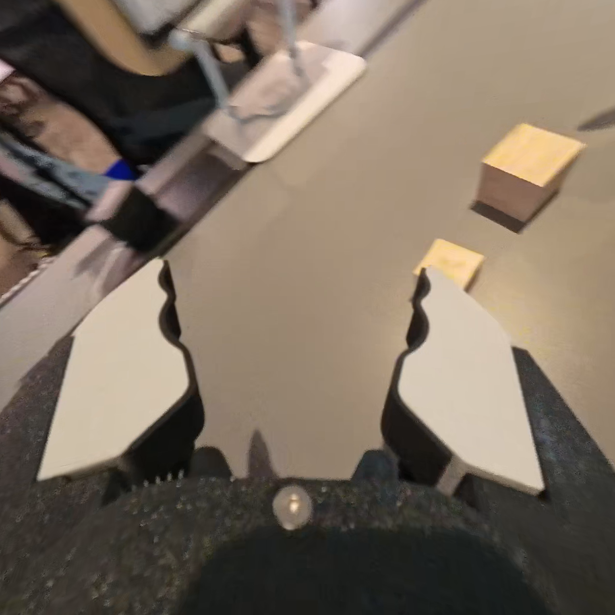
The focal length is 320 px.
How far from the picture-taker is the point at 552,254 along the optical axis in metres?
0.282

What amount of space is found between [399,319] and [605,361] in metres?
0.145

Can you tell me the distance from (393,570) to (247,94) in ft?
1.979

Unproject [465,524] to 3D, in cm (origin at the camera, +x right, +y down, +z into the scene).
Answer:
(2.3, 3.2, 5.2)

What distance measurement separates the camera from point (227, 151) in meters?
0.468

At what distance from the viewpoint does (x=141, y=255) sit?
441 mm

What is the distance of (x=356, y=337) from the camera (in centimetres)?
31.0

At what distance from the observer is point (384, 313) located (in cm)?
30.9

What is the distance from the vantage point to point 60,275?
48.3 centimetres

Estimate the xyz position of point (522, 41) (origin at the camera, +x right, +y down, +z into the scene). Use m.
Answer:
(0.255, -0.319, 0.371)

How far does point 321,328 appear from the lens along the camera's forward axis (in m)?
0.323

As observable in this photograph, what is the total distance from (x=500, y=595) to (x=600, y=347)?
28.0 cm

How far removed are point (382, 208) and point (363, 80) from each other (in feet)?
0.739

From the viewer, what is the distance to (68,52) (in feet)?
2.208

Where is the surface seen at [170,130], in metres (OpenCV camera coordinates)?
(-0.402, -0.524, 0.902)

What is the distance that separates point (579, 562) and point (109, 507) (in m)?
0.070

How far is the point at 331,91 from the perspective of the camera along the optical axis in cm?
43.8

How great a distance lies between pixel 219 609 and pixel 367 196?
0.367m
